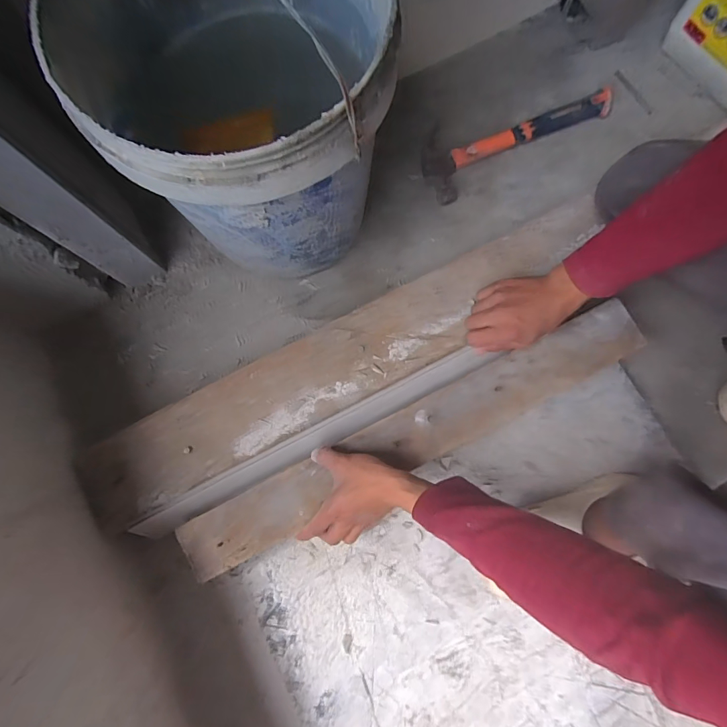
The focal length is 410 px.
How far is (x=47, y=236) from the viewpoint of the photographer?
460 millimetres

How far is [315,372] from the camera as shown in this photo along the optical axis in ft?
1.779

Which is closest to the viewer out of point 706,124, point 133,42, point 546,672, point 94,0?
point 94,0

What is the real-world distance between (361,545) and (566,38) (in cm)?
89.4

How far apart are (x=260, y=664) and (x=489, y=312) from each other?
1.767 ft

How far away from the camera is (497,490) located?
0.558 meters

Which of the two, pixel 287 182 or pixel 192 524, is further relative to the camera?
pixel 192 524

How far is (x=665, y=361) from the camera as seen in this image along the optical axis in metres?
0.603

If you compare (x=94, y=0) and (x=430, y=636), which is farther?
(x=430, y=636)

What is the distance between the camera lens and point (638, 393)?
57.8 centimetres

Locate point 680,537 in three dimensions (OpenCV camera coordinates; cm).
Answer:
(22.7, 12.5, 29.1)

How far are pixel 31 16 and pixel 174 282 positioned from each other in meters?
0.344

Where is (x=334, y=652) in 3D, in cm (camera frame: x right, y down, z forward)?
(-3.6, 36.5, 51.2)

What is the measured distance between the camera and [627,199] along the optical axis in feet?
1.626

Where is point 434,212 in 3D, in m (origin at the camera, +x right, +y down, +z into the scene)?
(0.115, -0.243, 0.651)

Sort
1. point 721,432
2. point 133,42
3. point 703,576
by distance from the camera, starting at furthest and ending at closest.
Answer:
point 721,432, point 133,42, point 703,576

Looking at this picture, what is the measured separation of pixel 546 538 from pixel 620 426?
0.305m

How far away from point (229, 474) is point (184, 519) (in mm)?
84

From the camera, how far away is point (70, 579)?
0.435 m

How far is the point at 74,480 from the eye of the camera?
19.90 inches

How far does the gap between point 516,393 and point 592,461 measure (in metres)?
0.156

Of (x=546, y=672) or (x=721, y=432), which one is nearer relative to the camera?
(x=546, y=672)

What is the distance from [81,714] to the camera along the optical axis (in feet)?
1.241
